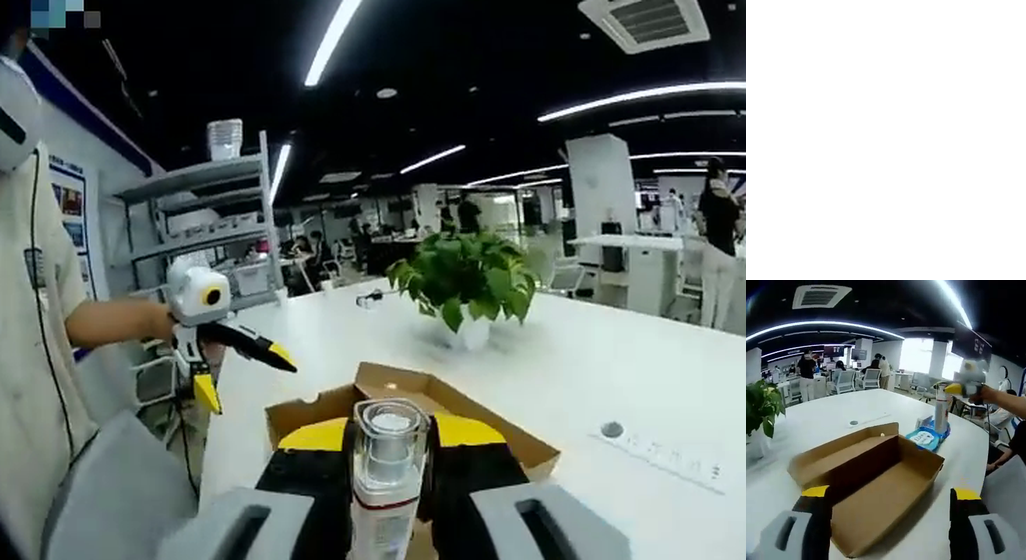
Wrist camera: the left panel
The point at (601, 230) sits 3.8m from the camera.
The picture puts the point at (170, 197) at a depth of 2.9m.
Checking the point at (446, 358) against the point at (216, 429), the farther from the camera turns out to be the point at (446, 358).
The point at (508, 215) lies at roughly 5.4m from the camera.
From the camera's viewpoint, the farther of the point at (584, 357) and the point at (335, 204) is the point at (335, 204).
